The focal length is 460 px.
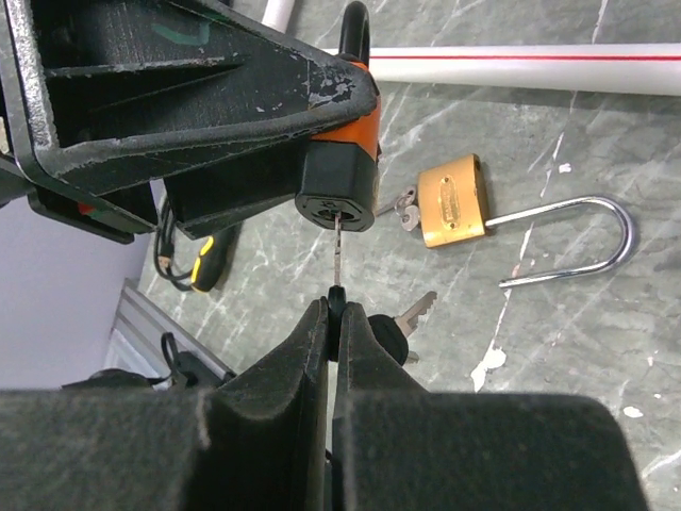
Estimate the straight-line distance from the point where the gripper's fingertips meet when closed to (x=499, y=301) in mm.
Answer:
177

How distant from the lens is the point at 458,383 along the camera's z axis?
12.03 inches

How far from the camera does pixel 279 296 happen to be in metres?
0.442

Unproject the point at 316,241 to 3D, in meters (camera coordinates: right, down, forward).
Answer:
(-0.021, -0.013, 0.415)

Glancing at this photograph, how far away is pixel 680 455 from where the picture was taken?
0.723 feet

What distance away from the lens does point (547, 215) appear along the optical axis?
279mm

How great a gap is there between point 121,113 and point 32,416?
0.111m

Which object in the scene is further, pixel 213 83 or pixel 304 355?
pixel 213 83

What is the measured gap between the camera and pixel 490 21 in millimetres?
323

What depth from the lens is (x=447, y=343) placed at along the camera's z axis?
1.032ft

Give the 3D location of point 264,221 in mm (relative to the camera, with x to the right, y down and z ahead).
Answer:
(-77, -34, 471)

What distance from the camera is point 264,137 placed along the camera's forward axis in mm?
121

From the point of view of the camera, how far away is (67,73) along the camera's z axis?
0.113 m

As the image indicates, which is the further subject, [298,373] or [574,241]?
[574,241]

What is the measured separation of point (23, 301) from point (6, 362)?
3.22 inches

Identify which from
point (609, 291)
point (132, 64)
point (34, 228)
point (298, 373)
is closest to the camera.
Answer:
point (298, 373)

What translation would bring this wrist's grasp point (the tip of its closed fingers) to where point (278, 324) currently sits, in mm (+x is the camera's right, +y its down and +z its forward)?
(-58, 47, 289)

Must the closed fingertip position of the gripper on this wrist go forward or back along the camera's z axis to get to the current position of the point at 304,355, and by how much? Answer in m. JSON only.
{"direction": "back", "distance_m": 0.053}

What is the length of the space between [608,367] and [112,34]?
0.884 ft

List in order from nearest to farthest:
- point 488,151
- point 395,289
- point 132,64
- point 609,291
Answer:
point 132,64
point 609,291
point 488,151
point 395,289

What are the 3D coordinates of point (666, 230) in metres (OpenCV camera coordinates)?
(0.172, -0.013, 0.236)

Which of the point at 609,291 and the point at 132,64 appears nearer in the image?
the point at 132,64

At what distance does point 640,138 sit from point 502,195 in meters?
0.083

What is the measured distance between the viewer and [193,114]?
125 mm

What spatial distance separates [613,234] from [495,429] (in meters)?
0.265

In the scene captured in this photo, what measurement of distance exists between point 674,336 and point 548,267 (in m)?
0.073

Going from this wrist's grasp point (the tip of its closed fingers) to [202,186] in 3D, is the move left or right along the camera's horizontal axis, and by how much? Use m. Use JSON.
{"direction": "left", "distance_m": 0.049}
